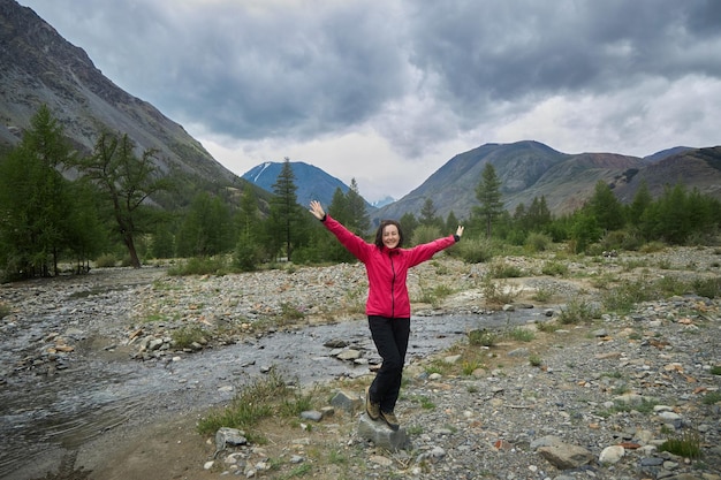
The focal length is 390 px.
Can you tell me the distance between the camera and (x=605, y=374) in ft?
21.0

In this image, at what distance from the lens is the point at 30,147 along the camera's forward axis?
77.0 feet

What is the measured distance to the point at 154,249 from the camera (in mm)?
53781

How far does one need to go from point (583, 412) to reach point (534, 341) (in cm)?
440

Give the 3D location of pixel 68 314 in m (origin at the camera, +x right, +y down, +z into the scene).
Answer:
(-10.08, 2.58, 13.44)

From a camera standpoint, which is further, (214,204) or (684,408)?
(214,204)

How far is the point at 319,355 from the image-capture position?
948cm

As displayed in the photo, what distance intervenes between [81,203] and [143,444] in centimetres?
2535

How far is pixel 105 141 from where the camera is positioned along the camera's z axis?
31.4 m

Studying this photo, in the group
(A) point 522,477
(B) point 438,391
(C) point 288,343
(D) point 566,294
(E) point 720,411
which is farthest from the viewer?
(D) point 566,294

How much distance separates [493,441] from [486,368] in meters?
3.00

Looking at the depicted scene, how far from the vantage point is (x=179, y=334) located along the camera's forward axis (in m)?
10.0

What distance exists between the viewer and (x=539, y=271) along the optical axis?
22.0 meters

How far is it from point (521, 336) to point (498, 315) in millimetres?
3760

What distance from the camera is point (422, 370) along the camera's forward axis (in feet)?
25.3

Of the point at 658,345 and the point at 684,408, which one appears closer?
the point at 684,408

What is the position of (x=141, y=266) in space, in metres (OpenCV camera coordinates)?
(-19.82, 2.39, 35.16)

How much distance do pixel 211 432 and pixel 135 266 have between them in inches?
1304

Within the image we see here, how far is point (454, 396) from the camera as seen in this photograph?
20.2 feet

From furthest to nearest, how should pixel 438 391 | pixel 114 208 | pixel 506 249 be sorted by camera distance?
pixel 506 249 → pixel 114 208 → pixel 438 391

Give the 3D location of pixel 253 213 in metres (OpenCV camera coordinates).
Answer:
(-13.01, -3.24, 47.53)

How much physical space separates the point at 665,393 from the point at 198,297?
14.9 m

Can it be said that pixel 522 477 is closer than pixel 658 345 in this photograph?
Yes
